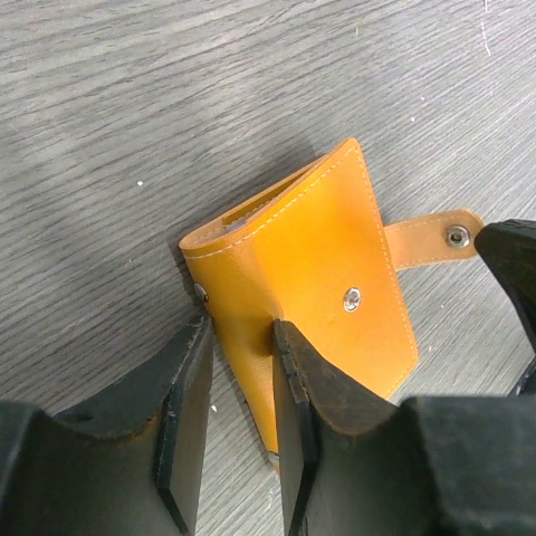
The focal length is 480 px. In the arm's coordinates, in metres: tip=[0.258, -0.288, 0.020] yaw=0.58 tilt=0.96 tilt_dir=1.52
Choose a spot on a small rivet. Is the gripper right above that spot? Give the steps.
Small rivet: at (353, 296)
Where the gripper would land: (236, 327)
Error right in the image: about 0.047 m
Error up in the image: about 0.005 m
Image right, in the arm's axes = (cos(yaw), sin(yaw)) = (cos(0.58), sin(0.58)) = (0.836, 0.548)
Image up, in the arm's axes = (-sin(yaw), cos(yaw)) = (-0.548, 0.836)
Move = error right * image right + error up * image up = 0.047 * (0.836, 0.548) + 0.005 * (-0.548, 0.836) = (0.037, 0.030) m
Target = tip + move = (0.258, -0.288) + (0.037, 0.030) = (0.295, -0.258) m
Length of the move = sqrt(0.037^2 + 0.030^2) = 0.048 m
Lined up (within 0.02 m)? 0.048 >= 0.02, so no
